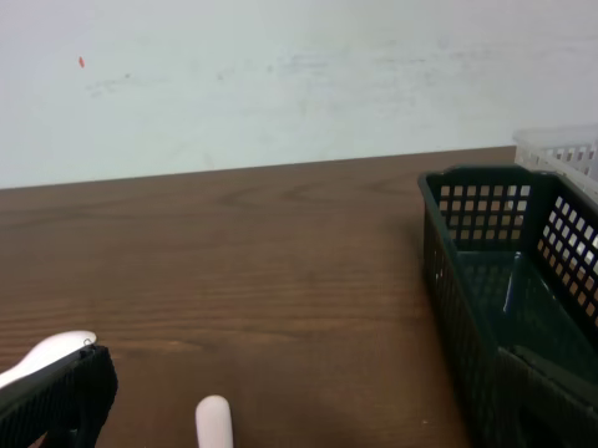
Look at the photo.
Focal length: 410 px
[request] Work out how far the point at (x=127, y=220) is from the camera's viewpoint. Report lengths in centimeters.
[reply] 49.0 cm
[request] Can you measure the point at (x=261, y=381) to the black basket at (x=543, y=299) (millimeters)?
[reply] 247 mm
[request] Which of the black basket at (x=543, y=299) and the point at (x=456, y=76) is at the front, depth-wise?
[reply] The black basket at (x=543, y=299)
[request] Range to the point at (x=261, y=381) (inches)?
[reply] 11.4 in
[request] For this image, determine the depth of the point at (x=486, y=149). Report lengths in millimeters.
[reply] 638 mm
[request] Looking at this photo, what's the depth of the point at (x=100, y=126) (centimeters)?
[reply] 55.6 cm
